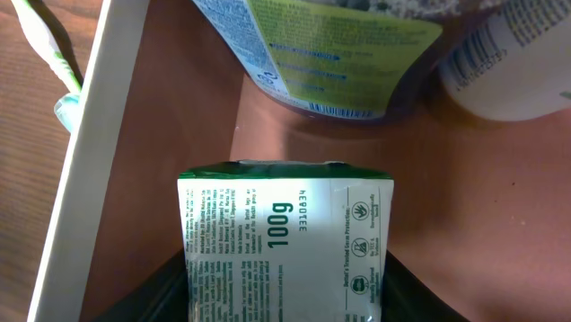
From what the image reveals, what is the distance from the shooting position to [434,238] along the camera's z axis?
13.1 centimetres

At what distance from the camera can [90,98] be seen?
0.211ft

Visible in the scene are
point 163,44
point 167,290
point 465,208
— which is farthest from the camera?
point 465,208

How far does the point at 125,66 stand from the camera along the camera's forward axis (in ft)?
0.238

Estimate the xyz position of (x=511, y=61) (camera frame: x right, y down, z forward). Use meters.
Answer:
(0.060, -0.026, 0.077)

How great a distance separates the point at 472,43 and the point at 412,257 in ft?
0.299

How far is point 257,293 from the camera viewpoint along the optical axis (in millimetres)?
70

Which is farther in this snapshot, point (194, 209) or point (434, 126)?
point (434, 126)

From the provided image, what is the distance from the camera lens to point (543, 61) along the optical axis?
0.229ft

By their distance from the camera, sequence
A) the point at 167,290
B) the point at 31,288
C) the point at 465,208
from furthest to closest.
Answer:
the point at 31,288 → the point at 465,208 → the point at 167,290

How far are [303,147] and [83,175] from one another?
0.324 feet

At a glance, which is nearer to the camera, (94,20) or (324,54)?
(324,54)

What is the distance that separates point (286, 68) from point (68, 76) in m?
0.154

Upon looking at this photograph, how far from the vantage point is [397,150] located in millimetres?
139

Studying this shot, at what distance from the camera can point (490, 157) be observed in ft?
0.431

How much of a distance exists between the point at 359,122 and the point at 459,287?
84mm

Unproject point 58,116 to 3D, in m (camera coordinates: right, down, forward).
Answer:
(-0.118, -0.023, 0.149)

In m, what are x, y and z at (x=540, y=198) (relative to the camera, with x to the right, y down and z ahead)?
(0.111, 0.016, 0.126)

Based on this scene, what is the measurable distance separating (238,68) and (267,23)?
0.088 meters

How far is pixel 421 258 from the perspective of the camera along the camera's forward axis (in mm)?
131

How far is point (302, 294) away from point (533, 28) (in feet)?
0.268

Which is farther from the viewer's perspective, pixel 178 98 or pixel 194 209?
pixel 178 98

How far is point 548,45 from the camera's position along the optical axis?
66mm
